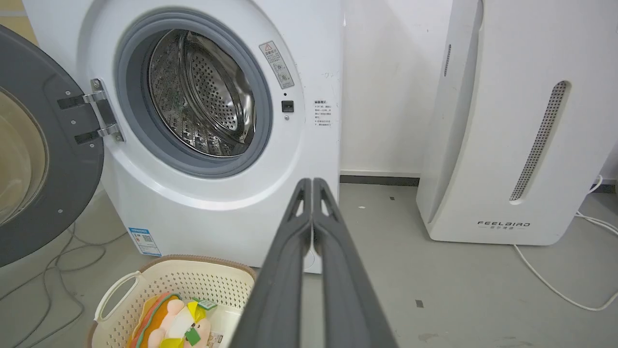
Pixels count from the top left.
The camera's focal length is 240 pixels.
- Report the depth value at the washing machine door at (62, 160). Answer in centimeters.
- 45.6 centimeters
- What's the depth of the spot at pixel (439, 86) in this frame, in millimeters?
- 678 millimeters
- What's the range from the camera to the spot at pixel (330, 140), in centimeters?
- 44.9 centimeters
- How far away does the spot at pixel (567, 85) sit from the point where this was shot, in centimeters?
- 46.6 centimeters
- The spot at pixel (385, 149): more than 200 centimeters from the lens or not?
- no
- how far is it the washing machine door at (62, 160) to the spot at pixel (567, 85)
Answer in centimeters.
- 104.8 centimeters
